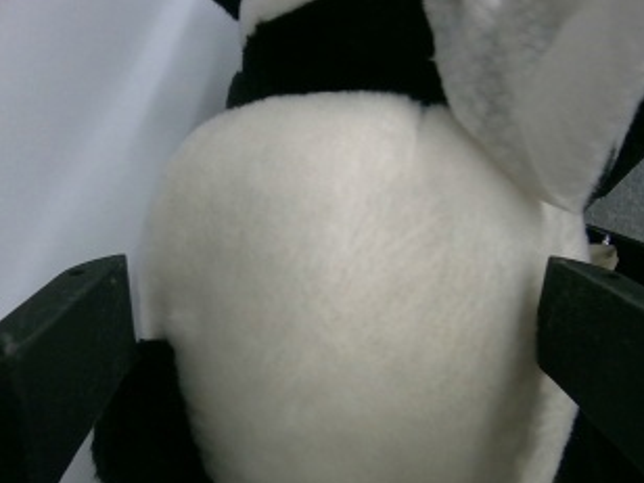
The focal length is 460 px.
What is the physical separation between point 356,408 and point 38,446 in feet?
0.235

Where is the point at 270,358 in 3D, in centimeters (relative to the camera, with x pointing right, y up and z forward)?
(-1.3, -2.9, 11.2)

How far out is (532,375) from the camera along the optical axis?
104mm

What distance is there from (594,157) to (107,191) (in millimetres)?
188

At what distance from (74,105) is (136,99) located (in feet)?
0.099

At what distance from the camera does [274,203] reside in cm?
11.2

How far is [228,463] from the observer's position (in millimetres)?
117

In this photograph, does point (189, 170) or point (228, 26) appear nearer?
point (189, 170)

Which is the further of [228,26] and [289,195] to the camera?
[228,26]

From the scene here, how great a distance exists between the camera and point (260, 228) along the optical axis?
0.367 ft

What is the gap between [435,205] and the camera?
116 millimetres

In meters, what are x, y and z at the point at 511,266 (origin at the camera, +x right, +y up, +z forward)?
(0.045, -0.006, 0.112)

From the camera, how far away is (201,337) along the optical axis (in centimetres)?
11.7

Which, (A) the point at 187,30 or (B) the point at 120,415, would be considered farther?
(A) the point at 187,30

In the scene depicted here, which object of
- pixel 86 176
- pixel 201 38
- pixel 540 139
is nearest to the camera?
pixel 540 139

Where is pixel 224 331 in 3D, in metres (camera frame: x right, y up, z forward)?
(-0.025, -0.023, 0.115)

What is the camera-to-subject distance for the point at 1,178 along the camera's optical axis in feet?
0.642

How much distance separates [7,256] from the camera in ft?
0.601

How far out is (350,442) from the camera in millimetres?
114

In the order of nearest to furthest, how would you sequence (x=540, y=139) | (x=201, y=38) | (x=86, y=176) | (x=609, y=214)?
(x=540, y=139), (x=86, y=176), (x=201, y=38), (x=609, y=214)

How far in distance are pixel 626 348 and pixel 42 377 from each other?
0.091 meters

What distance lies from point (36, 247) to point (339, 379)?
5.95 inches

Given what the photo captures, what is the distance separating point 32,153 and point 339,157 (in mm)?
167
